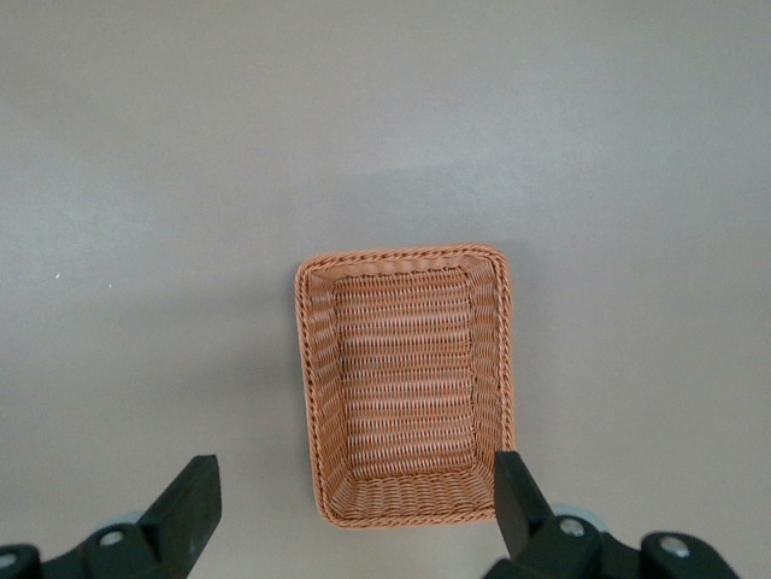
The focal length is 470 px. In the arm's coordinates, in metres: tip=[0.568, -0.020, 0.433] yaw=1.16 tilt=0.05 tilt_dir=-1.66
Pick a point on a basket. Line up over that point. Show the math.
Basket: pixel (405, 328)
Spot straight below the gripper: (392, 294)
Gap right in the image ≈ 0.017 m
Gap up in the image ≈ -0.044 m
Image right, in the arm's axes = (cos(yaw), sin(yaw)) = (cos(1.16), sin(1.16)) = (0.399, 0.917)
Image up, in the arm's axes = (-sin(yaw), cos(yaw)) = (-0.917, 0.399)
Move = gap right * image right + gap up * image up = 0.017 * (0.399, 0.917) + (-0.044) * (-0.917, 0.399) = (0.047, -0.002) m
Target = tip + move = (0.568, -0.020) + (0.047, -0.002) = (0.615, -0.022) m
Distance to move = sqrt(0.047^2 + (-0.002)^2) = 0.047 m
Lined up to begin with (within 0.02 m)? 0.047 >= 0.02, so no
